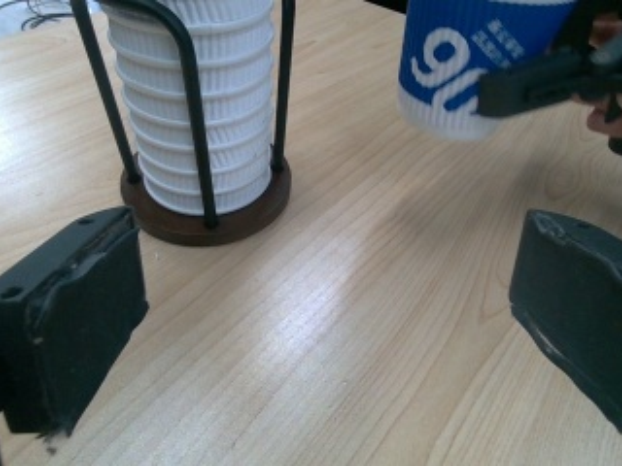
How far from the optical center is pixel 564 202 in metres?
0.298

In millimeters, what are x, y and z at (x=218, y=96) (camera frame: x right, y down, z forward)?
(-42, -62, 189)

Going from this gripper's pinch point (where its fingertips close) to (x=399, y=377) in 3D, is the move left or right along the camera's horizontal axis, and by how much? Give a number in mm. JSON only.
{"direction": "right", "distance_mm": 34}

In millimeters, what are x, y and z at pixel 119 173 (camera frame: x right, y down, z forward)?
(-129, -40, 280)

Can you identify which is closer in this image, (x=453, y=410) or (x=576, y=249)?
(x=576, y=249)

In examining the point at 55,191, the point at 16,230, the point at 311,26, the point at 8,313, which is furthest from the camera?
the point at 311,26

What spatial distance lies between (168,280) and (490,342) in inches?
6.73

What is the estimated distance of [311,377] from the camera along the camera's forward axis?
0.195 metres

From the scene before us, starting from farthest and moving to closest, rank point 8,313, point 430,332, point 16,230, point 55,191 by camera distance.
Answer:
point 55,191 > point 16,230 > point 430,332 > point 8,313

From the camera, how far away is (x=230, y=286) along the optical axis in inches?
8.89

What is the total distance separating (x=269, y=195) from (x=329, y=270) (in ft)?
0.198

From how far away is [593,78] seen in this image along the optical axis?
179mm

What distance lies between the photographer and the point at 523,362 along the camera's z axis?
0.210m

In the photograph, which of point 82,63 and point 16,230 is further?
point 82,63

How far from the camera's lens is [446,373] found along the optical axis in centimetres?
20.2

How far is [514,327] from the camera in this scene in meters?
0.224

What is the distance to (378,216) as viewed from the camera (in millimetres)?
272

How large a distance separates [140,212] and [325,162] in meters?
0.133

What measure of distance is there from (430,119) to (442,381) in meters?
0.128

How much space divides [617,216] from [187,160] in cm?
28.6

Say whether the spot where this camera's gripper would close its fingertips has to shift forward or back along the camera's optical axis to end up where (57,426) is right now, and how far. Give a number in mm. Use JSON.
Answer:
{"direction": "back", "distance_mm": 44}

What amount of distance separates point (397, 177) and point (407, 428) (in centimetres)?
17.2

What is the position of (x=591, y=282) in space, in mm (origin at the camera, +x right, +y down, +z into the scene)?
(49, 9, 74)

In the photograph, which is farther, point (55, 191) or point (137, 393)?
point (55, 191)

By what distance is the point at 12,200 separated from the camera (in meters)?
0.255

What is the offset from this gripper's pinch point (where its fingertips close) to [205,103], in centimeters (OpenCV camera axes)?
(-5.6, -6.1, 8.0)

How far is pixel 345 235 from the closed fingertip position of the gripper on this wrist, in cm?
14.7
